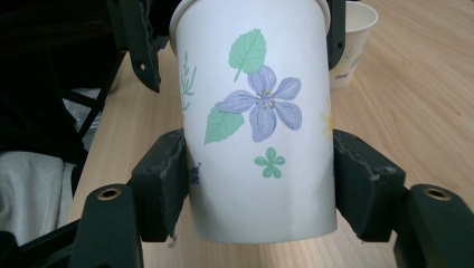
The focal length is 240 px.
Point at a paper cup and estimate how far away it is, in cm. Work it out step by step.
Pixel: (249, 42)
Opposite edges: (183, 123), (331, 118)
Span in pixels = √((331 - 183)² + (123 - 118)²) = 148 px
Real span ≈ 5.2 cm
Distance from the camera = focal length · real span / span in pixels = 240 · 5.2 / 148 = 8.4 cm
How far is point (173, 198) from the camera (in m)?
0.076
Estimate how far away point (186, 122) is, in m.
0.090
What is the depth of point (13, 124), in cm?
34.7
